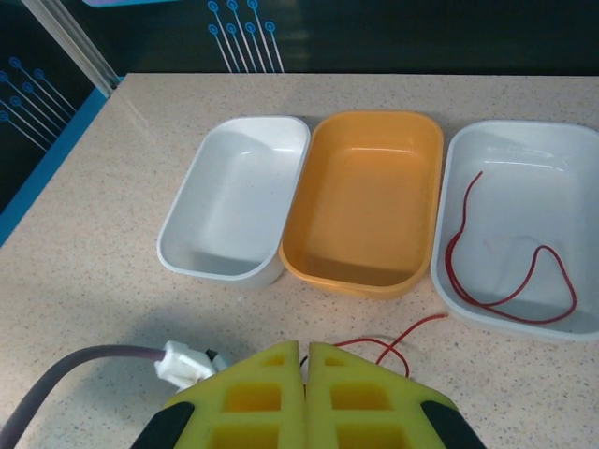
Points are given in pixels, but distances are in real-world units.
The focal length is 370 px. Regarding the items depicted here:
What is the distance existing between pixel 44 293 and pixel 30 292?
2.8 cm

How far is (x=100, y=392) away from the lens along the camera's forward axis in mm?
438

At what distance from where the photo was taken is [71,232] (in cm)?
58.6

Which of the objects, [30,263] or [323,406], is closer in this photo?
[323,406]

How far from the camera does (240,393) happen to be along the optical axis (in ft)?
0.235

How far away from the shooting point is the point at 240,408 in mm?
73

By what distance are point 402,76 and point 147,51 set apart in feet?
1.638

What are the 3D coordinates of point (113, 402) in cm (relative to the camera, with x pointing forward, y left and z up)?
(42.8, 22.1, -20.6)

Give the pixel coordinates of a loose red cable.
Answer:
(513, 297)

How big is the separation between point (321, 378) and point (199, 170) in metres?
0.476

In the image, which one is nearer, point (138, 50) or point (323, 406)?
point (323, 406)

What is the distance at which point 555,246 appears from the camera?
1.307 feet

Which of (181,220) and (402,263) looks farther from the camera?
(181,220)

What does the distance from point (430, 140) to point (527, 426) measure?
32.0 centimetres

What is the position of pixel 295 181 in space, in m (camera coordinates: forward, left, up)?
(0.440, 0.007, 0.056)

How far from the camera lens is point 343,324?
41.3 cm

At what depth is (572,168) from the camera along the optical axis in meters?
0.421

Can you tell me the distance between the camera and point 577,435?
318 mm
